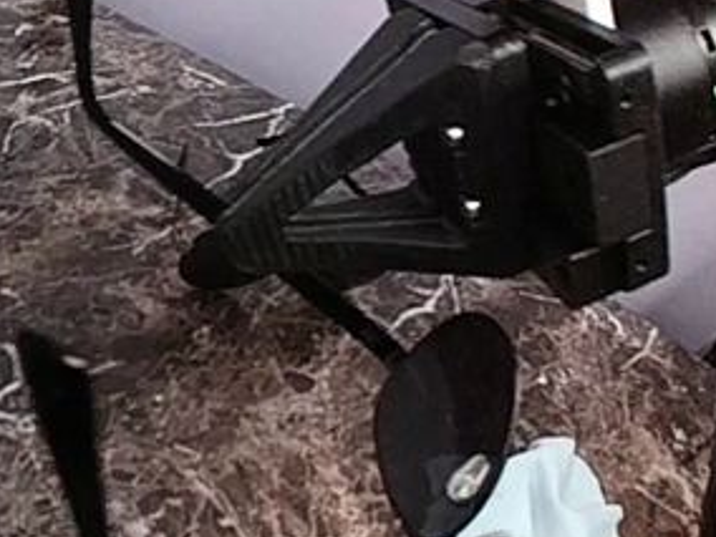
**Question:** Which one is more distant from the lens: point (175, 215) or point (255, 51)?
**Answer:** point (255, 51)

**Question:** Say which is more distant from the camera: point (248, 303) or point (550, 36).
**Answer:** point (248, 303)

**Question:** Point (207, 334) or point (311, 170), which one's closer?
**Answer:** point (311, 170)

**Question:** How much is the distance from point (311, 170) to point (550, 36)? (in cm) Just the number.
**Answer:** 7

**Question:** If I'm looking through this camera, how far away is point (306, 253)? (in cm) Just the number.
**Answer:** 22

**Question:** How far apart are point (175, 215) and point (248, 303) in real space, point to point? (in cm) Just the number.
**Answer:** 8

